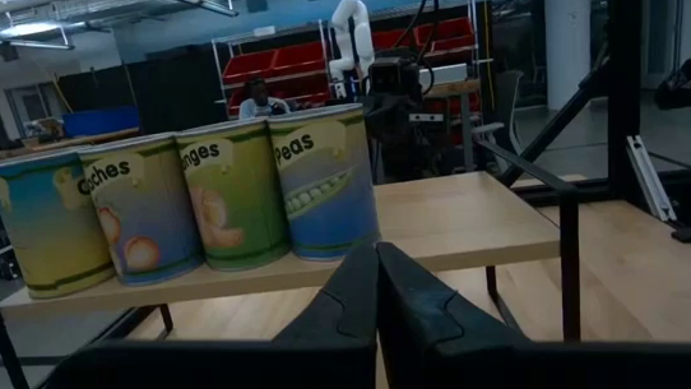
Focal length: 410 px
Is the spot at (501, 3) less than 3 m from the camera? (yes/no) no
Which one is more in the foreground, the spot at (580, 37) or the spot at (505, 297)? the spot at (505, 297)
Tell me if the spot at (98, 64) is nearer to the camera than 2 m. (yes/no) no
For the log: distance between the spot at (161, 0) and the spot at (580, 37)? 4.26 m
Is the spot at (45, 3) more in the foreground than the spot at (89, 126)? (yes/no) no
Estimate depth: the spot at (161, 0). 4.32 m
